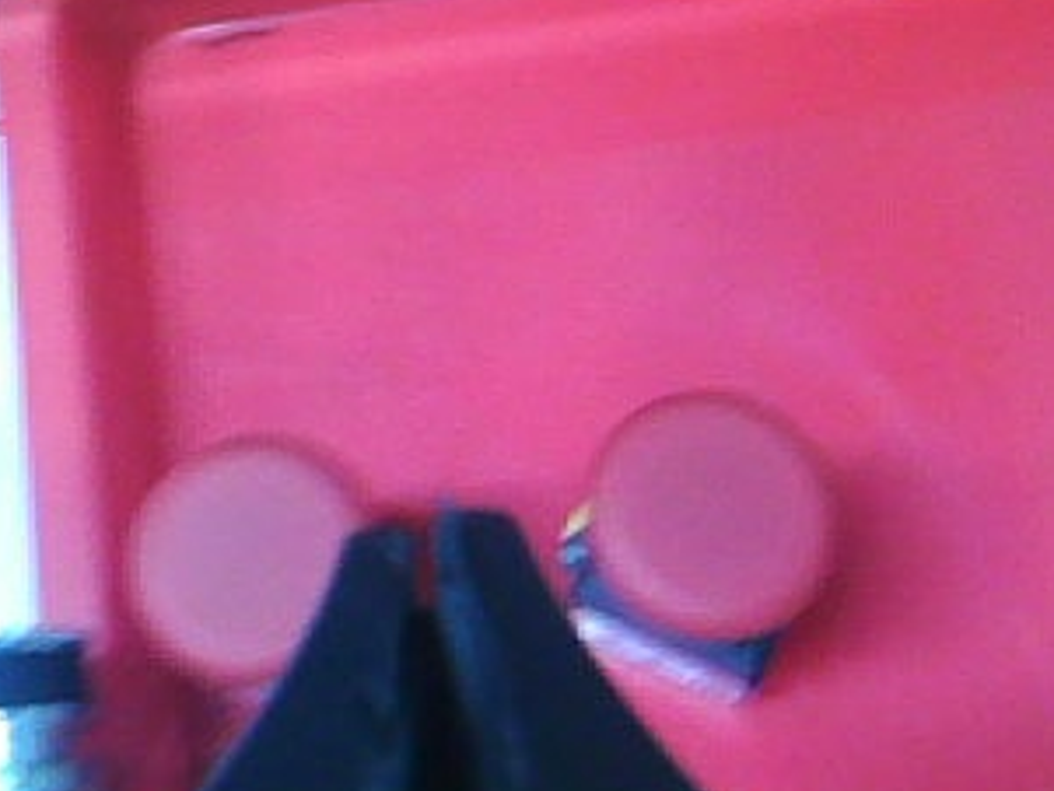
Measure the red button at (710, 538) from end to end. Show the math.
Real size ≈ 3.6 cm
Edges: (710, 393), (710, 635)
Size in pixels = 635 - 393 = 242 px
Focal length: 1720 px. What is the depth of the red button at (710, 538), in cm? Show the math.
Distance from the camera = focal length · real size / size in pixels = 1720 · 3.6 / 242 = 25.6 cm
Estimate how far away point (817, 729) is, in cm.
31.9
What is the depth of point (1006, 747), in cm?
31.6
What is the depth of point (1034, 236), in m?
0.356
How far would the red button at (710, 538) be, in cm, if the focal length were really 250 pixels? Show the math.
Distance from the camera = focal length · real size / size in pixels = 250 · 3.6 / 242 = 3.7 cm
